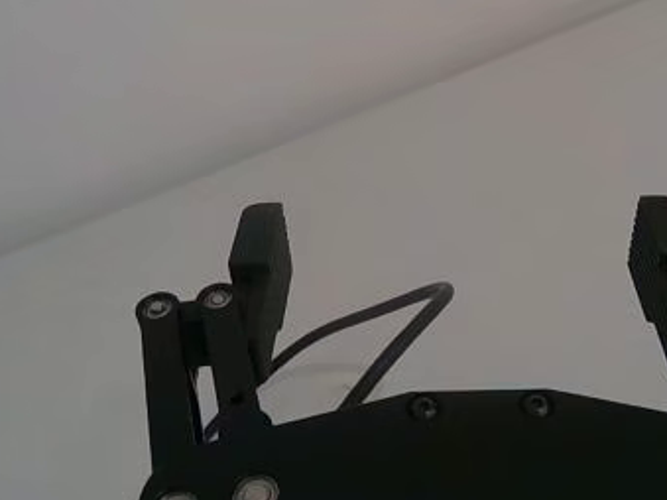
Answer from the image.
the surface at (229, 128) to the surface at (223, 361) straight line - 18 in
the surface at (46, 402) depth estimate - 17 in
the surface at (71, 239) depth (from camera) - 22 in
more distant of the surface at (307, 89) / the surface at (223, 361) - the surface at (307, 89)
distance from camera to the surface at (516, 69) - 22 in
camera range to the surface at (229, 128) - 23 in
